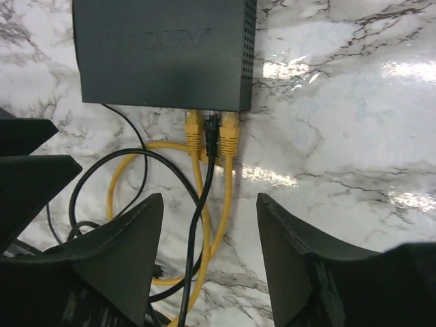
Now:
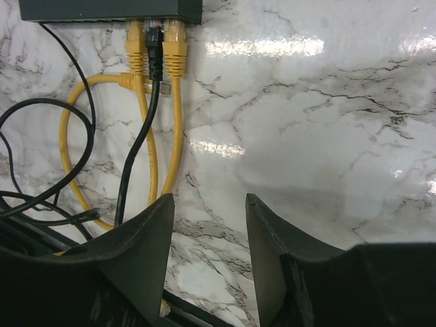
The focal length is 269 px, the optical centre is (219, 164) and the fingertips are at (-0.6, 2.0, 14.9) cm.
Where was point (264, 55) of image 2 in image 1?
[297, 151]
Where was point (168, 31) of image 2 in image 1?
[226, 120]
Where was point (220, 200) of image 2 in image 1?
[253, 257]
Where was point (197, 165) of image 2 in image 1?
[234, 229]
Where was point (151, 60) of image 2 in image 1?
[208, 140]
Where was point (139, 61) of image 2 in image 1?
[197, 140]
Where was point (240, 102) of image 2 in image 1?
[275, 183]
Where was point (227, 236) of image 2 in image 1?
[259, 286]
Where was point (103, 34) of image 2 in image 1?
[151, 115]
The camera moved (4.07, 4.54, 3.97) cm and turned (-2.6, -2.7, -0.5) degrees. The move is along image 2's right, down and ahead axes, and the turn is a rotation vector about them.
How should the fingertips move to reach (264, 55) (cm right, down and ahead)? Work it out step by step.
Same point in image 1: (297, 151)
Lens distortion: small
With the camera's turn undone = (297, 151) rotated by (2.6, 2.7, 0.5) degrees = (311, 139)
Shift in y = 139 - 55 = 84 px
Pixels from centre = 139 - 164 = -25 px
Depth = (focal length · move down - pixels from centre · move ahead) / shift = (269 · 4.54 - (-25) · 3.97) / 84 = (1221.26 - (-99.25)) / 84 = 1320.51 / 84 = 15.7 cm
Right of the camera = (x - centre x) · depth / focal length = (264 - 219) · 15.7 / 269 = 2.6 cm
Down from the camera = (y - centre y) · depth / focal length = (55 - 164) · 15.7 / 269 = -6.4 cm
Offset = (right, down, depth) - fingertips = (2.6, -6.4, 15.7) - (-0.6, 2.0, 14.9) = (3.2, -8.4, 0.8) cm
Would the fingertips close on that exact spot? no
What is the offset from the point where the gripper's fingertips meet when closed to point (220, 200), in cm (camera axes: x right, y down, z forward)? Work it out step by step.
Same point in image 1: (253, 257)
Lens distortion: small
With the camera's turn undone = (253, 257) rotated by (2.6, 2.7, 0.5) degrees = (265, 244)
Shift in x = 265 - 220 = 45 px
Pixels from centre = 265 - 219 = 46 px
Depth = (focal length · move right - pixels from centre · move ahead) / shift = (269 · 4.07 - 46 · 3.97) / 45 = (1094.83 - 182.62) / 45 = 912.21 / 45 = 20.3 cm
Right of the camera = (x - centre x) · depth / focal length = (220 - 219) · 20.3 / 269 = 0.1 cm
Down from the camera = (y - centre y) · depth / focal length = (200 - 164) · 20.3 / 269 = 2.7 cm
Offset = (right, down, depth) - fingertips = (0.1, 2.7, 20.3) - (-0.6, 2.0, 14.9) = (0.7, 0.7, 5.4) cm
Would the fingertips close on that exact spot? no
